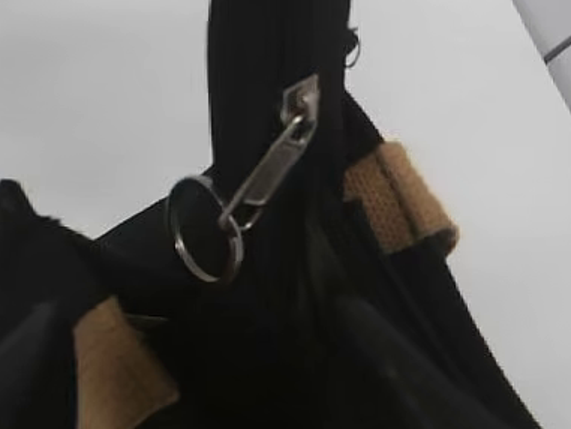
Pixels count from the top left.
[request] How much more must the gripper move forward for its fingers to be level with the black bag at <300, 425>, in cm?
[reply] 2.4 centimeters
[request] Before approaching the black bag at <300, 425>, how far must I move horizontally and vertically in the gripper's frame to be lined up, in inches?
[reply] 0.8 inches to the right; 1.3 inches down
